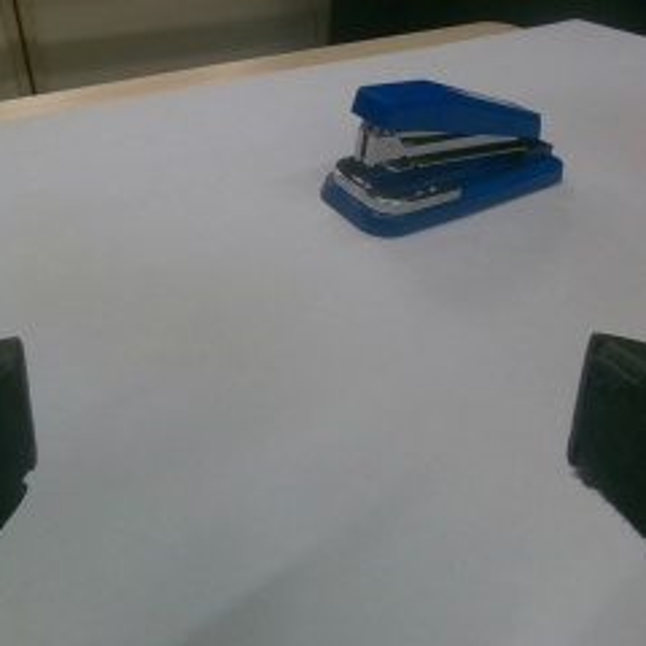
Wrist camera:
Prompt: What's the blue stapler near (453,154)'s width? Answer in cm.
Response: It's about 6.6 cm across.

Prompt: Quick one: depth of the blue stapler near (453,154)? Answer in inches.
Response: Estimated at 11.4 in.

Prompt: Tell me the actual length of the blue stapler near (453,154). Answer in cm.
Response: Roughly 11.1 cm.

